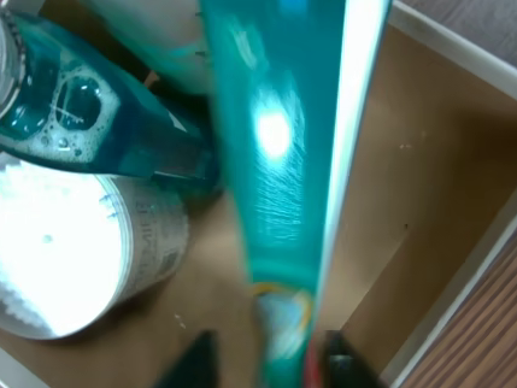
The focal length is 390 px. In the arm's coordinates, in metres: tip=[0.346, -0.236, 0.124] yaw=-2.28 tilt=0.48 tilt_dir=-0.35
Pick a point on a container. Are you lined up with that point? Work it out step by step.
Container: pixel (116, 251)
Going straight down, the gripper lands at: (311, 267)
Gap right in the image ≈ -0.075 m
Gap up in the image ≈ 0.016 m
Image right, in the arm's axes = (cos(yaw), sin(yaw)) = (cos(-2.28), sin(-2.28)) = (-0.651, -0.759)
Image up, in the arm's axes = (-sin(yaw), cos(yaw)) = (0.759, -0.651)
Move = gap right × image right + gap up × image up = -0.075 × (-0.651, -0.759) + 0.016 × (0.759, -0.651) = (0.061, 0.047) m
New position = tip + move = (0.346, -0.236) + (0.061, 0.047) = (0.407, -0.189) m
Length of the move = √(0.061² + 0.047²) = 0.077 m
Lined up (within 0.02 m)? 0.077 ≥ 0.02, so no
